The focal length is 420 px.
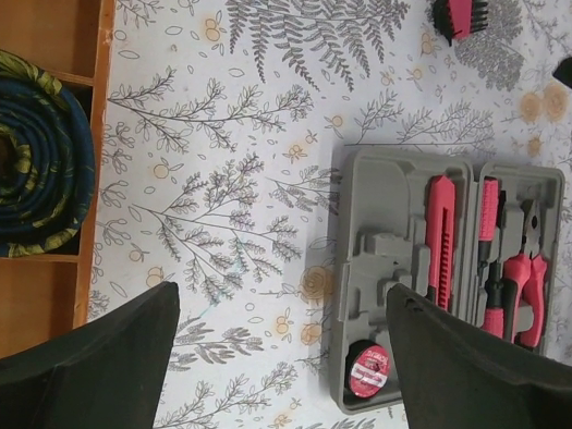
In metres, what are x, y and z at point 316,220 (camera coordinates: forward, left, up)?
(0.316, -0.023, -0.005)

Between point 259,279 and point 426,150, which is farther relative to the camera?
point 426,150

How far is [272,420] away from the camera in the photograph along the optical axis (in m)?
0.311

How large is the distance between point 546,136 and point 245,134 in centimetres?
32.5

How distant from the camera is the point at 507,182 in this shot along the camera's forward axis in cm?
39.1

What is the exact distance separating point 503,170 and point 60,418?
1.250 feet

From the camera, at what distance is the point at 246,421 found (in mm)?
302

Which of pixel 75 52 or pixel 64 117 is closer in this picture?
pixel 64 117

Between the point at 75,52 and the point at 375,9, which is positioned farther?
the point at 375,9

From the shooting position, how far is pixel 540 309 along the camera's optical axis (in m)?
0.403

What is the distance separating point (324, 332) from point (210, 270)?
0.106 meters

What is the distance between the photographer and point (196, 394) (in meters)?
0.284

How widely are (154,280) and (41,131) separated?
109 millimetres

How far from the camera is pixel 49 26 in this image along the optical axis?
0.762 ft

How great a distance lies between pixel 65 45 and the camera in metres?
0.236

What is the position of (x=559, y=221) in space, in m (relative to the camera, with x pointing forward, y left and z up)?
(0.409, -0.268, -0.007)

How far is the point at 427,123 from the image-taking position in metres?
0.357

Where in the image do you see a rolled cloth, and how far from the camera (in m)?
(5,148), 0.203 m
